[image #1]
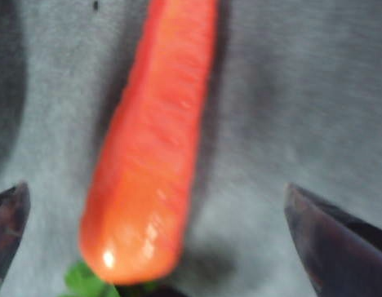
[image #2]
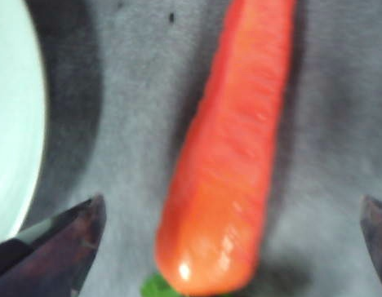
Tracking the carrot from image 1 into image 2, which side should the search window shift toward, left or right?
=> right
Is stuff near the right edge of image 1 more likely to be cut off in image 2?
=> yes
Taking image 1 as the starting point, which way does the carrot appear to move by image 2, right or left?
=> right
